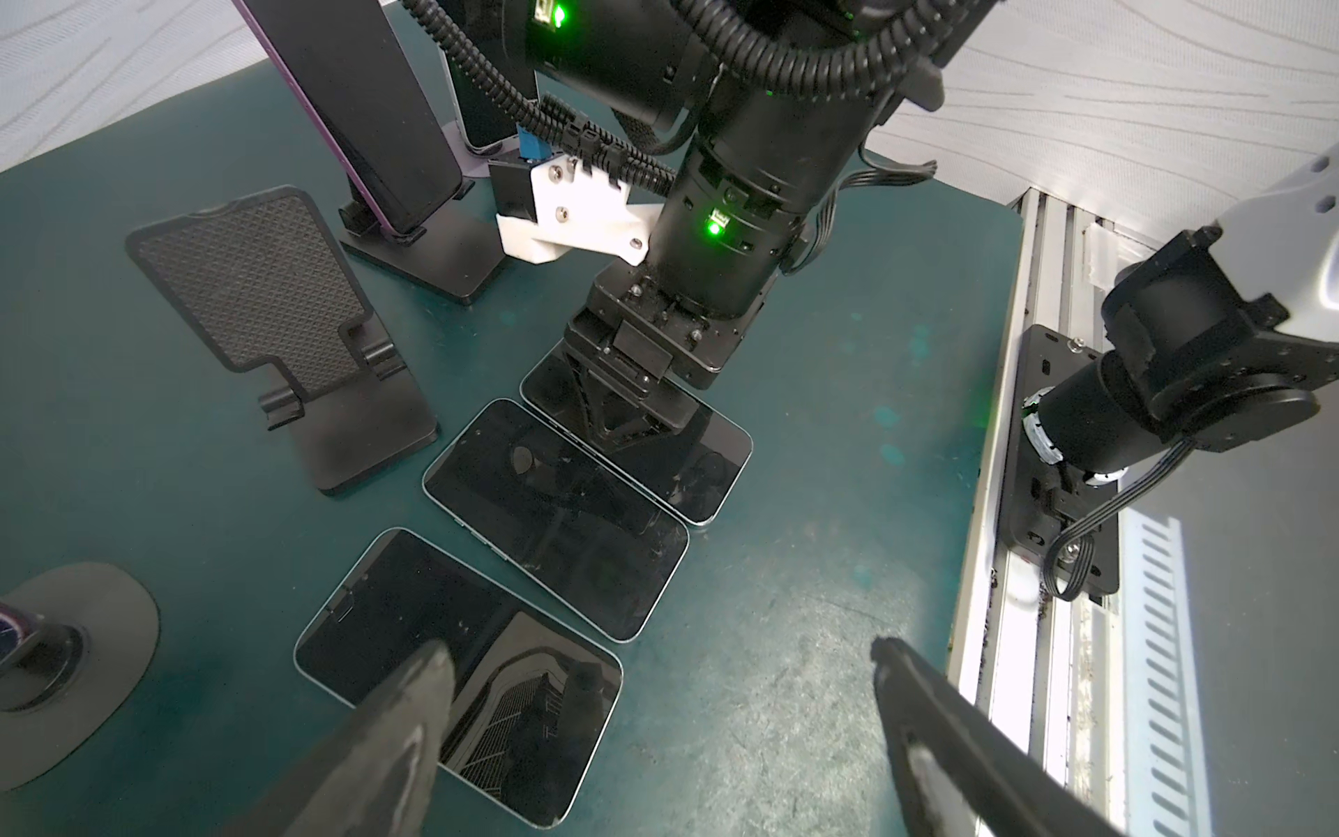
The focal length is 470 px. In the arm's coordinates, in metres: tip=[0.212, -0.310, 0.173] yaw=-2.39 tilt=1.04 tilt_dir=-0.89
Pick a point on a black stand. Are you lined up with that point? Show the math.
Black stand: at (448, 257)
Spot straight below the gripper: (617, 700)
Gap right in the picture: about -0.136 m
Gap up in the picture: about 0.267 m
Picture right, in the arm's axes = (cos(yaw), sin(yaw)) = (cos(-2.39), sin(-2.39)) = (-0.731, -0.683)
Picture up, in the arm's axes = (-sin(yaw), cos(yaw)) = (0.683, -0.731)
Move = gap right * picture right + gap up * picture up = -0.136 * (-0.731, -0.683) + 0.267 * (0.683, -0.731) = (0.282, -0.102) m
New position = tip + move = (0.212, -0.310) + (0.282, -0.102) = (0.494, -0.412) m
Distance to move = sqrt(0.282^2 + (-0.102)^2) = 0.300 m
Lined up (within 0.02 m)? 0.300 >= 0.02, so no
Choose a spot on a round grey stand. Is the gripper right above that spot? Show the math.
Round grey stand: at (104, 605)
Spot straight below the gripper: (617, 700)
Gap right in the picture: about -0.247 m
Gap up in the picture: about 0.037 m
Picture right, in the arm's axes = (cos(yaw), sin(yaw)) = (cos(-2.39), sin(-2.39)) = (-0.731, -0.683)
Picture up, in the arm's axes = (-sin(yaw), cos(yaw)) = (0.683, -0.731)
Move = gap right * picture right + gap up * picture up = -0.247 * (-0.731, -0.683) + 0.037 * (0.683, -0.731) = (0.206, 0.142) m
New position = tip + move = (0.212, -0.310) + (0.206, 0.142) = (0.418, -0.168) m
Distance to move = sqrt(0.206^2 + 0.142^2) = 0.250 m
Lined up (within 0.02 m)? 0.250 >= 0.02, so no
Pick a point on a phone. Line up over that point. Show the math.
Phone: at (537, 678)
Spot straight below the gripper: (617, 700)
Gap right in the picture: about -0.039 m
Gap up in the picture: about 0.009 m
Picture right, in the arm's axes = (cos(yaw), sin(yaw)) = (cos(-2.39), sin(-2.39)) = (-0.731, -0.683)
Picture up, in the arm's axes = (-sin(yaw), cos(yaw)) = (0.683, -0.731)
Move = gap right * picture right + gap up * picture up = -0.039 * (-0.731, -0.683) + 0.009 * (0.683, -0.731) = (0.035, 0.020) m
New position = tip + move = (0.212, -0.310) + (0.035, 0.020) = (0.247, -0.290) m
Distance to move = sqrt(0.035^2 + 0.020^2) = 0.040 m
Already lined up (within 0.02 m)? 0.040 >= 0.02, so no
